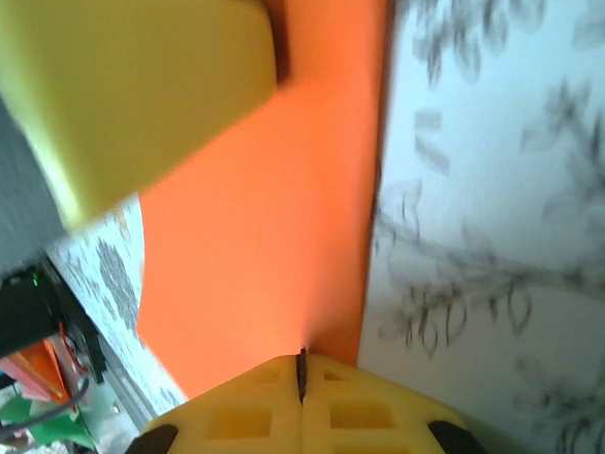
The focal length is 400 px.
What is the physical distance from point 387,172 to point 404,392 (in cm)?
4.0

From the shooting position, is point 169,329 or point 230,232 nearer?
point 230,232

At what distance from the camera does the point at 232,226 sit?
10.0 centimetres

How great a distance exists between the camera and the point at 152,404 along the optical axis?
0.250 metres

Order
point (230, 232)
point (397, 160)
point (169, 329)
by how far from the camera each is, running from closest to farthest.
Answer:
point (397, 160) < point (230, 232) < point (169, 329)

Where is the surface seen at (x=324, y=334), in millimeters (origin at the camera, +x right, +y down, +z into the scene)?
(5, 23, 87)

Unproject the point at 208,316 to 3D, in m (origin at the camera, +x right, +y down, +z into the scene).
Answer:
(-0.031, 0.029, 0.132)

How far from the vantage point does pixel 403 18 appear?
51 millimetres

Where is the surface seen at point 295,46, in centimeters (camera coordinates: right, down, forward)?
(-0.1, -2.9, 6.4)

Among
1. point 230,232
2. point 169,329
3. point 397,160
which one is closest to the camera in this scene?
point 397,160

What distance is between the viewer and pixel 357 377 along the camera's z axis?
0.257ft

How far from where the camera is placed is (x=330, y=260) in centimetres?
7.7

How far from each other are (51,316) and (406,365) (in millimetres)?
389

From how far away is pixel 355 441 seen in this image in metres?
0.059

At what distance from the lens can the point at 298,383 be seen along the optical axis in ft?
0.250

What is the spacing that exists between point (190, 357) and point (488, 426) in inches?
4.92

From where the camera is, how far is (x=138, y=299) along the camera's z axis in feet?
0.627

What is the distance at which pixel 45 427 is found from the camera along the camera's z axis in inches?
28.25

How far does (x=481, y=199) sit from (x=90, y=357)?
1.185 feet

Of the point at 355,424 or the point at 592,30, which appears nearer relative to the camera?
the point at 592,30

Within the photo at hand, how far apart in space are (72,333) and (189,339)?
0.270 m

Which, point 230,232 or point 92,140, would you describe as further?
point 230,232

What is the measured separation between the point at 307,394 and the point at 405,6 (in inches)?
2.47
